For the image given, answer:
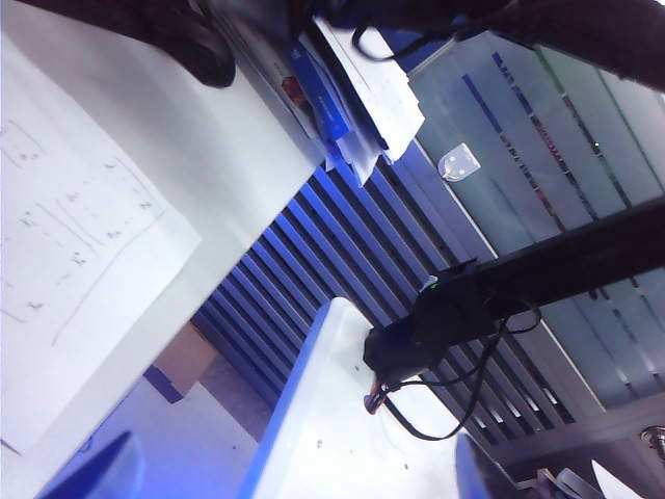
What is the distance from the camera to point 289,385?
0.429 m

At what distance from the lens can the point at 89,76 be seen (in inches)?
15.24

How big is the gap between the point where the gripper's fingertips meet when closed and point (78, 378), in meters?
0.226

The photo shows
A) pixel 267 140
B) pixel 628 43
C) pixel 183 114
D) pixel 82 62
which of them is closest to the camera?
pixel 628 43

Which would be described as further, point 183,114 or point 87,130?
point 183,114

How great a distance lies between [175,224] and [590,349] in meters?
0.883

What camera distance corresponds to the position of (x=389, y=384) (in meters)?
0.490

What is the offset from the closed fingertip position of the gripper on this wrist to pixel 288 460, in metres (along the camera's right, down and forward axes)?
(-0.031, 0.120, 0.263)

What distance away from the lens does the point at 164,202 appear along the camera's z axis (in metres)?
0.386

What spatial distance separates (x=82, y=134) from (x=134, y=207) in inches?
2.56

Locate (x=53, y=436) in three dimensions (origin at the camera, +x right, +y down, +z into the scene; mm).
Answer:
(-150, 96, 246)

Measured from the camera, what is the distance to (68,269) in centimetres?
29.6

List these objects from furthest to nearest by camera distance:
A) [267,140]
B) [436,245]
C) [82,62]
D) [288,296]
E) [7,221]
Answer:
[288,296]
[436,245]
[267,140]
[82,62]
[7,221]

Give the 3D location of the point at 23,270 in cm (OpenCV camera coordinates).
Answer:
(-18.4, 1.2, 27.4)

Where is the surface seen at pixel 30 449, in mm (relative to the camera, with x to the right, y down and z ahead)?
(-155, 99, 235)

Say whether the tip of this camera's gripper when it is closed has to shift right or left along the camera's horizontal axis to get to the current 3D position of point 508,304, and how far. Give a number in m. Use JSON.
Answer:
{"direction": "right", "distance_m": 0.155}

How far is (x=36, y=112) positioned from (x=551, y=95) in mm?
737

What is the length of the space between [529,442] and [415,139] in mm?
734

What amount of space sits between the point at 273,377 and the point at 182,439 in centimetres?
27.2

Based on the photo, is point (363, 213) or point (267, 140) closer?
point (267, 140)

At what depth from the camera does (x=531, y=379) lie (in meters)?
1.011

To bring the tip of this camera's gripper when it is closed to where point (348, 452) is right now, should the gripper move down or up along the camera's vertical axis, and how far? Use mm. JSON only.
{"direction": "down", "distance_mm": 139}

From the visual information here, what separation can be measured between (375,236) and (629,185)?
0.457m

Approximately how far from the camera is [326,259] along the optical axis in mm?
1027

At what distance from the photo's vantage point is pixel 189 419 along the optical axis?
104.9 cm

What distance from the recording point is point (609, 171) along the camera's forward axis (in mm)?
806

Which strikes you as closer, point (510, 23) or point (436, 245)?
point (510, 23)
